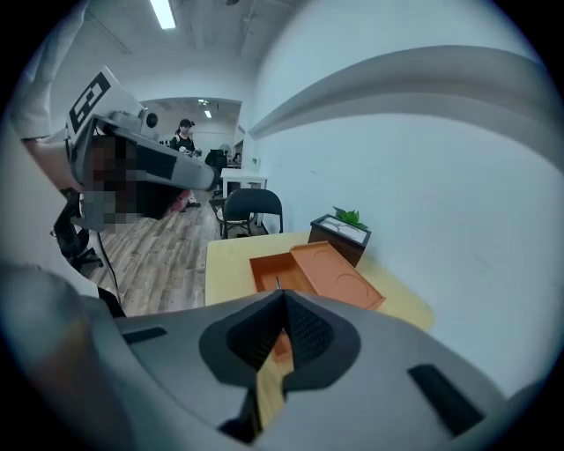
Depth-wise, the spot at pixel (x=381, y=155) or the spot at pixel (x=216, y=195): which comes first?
The spot at pixel (x=381, y=155).
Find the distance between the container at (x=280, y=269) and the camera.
39.6 centimetres.
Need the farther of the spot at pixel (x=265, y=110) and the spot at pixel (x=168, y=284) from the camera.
The spot at pixel (x=265, y=110).
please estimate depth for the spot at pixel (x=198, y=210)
235.5 centimetres.
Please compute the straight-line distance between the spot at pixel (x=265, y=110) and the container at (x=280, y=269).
175.1 centimetres.
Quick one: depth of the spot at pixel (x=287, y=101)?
82.1 centimetres.
